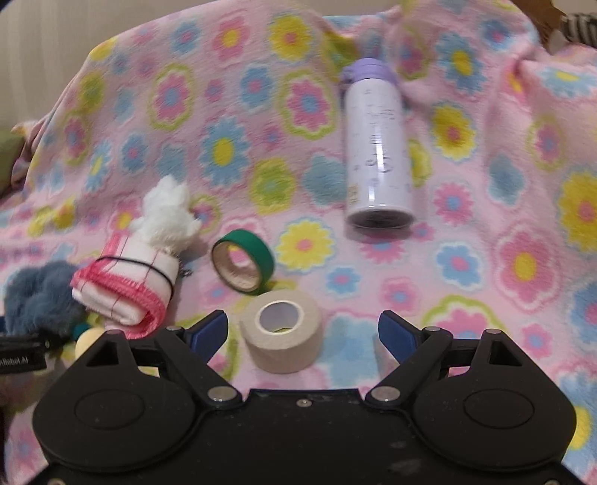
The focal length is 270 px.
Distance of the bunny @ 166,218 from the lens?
About 21.8cm

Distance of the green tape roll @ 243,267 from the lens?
About 22.5cm

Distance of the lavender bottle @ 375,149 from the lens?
About 22.8cm

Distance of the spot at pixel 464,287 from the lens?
About 18.3cm

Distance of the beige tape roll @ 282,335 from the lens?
About 13.7cm

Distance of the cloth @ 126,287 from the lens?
About 15.1cm

